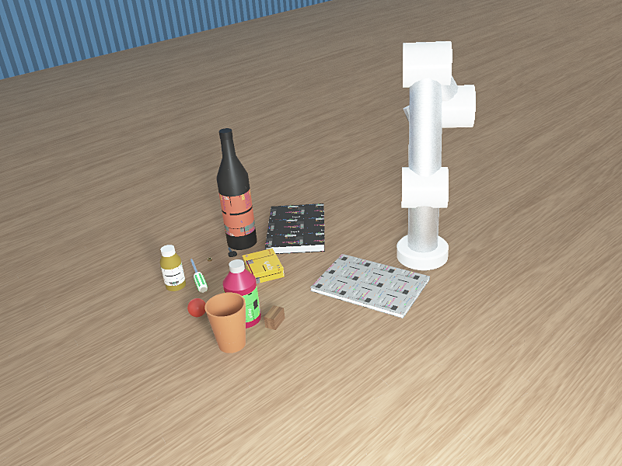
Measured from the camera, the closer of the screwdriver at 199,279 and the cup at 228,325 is the cup.
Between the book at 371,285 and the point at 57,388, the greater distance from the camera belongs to the book at 371,285.
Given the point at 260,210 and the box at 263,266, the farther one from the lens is the point at 260,210.
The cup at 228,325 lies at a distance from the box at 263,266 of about 0.3 meters.
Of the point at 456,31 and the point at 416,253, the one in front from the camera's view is the point at 416,253.
